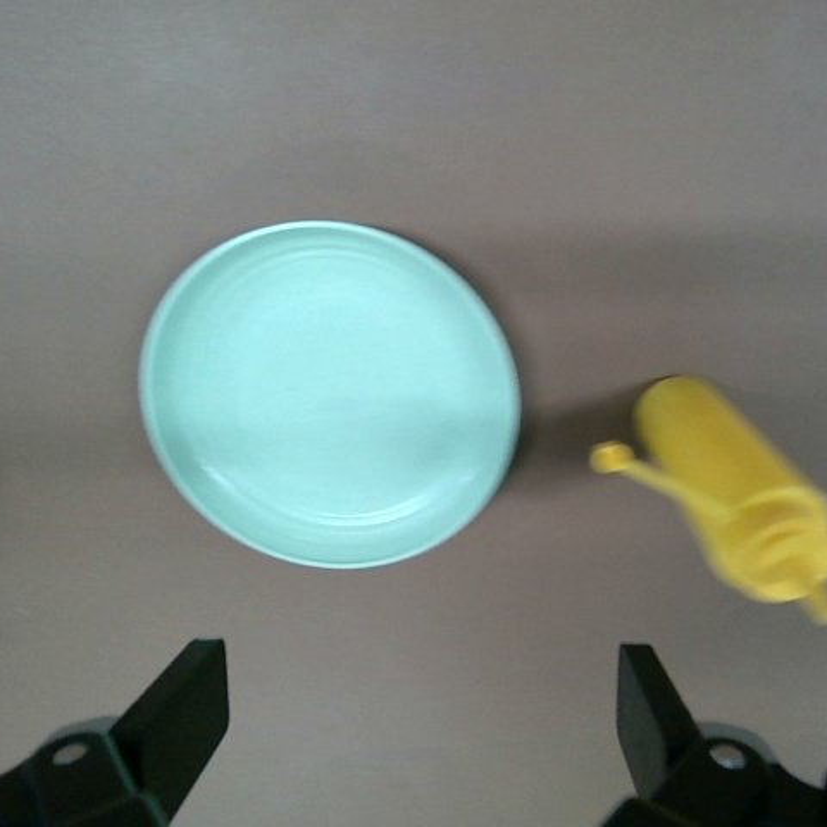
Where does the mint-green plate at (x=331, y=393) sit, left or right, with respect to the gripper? For the mint-green plate at (x=331, y=393), it's left.
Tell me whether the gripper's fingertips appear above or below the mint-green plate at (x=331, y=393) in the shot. In the shot, the gripper's fingertips are below the mint-green plate at (x=331, y=393).
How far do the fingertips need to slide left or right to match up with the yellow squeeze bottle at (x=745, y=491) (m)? Close to 0.119m to the right.
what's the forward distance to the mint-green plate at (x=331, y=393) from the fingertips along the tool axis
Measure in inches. About 8.7in, forward only.
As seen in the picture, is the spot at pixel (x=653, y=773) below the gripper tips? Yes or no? Yes.
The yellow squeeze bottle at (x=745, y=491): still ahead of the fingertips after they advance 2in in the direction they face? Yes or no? Yes
